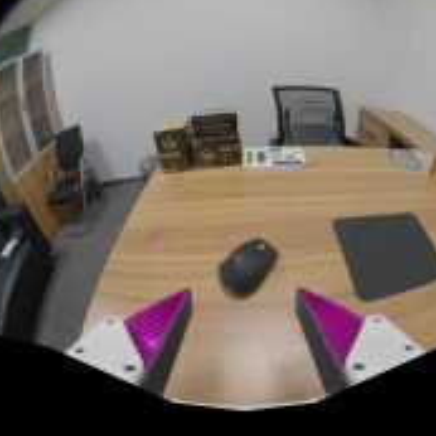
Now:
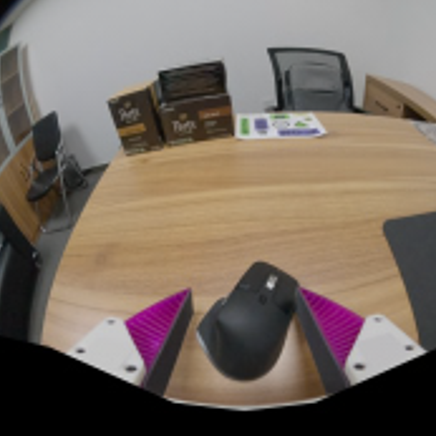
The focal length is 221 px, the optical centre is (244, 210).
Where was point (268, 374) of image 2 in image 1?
[253, 293]
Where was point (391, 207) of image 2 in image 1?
[343, 212]
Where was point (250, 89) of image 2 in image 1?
[258, 120]
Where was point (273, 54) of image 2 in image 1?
[276, 92]
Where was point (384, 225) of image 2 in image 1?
[333, 222]
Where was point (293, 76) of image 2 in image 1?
[292, 113]
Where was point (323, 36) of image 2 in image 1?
[324, 70]
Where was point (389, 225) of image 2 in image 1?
[338, 222]
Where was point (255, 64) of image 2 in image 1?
[263, 97]
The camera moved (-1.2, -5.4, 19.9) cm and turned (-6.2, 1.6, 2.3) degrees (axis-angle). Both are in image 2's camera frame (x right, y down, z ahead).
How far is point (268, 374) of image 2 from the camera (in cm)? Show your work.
Same point in image 1: (253, 293)
Lens distortion: too large to triangulate
Estimated depth: about 16.0 cm
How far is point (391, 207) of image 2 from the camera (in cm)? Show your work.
Same point in image 1: (343, 212)
Lens distortion: too large to triangulate
Estimated depth: about 28.7 cm
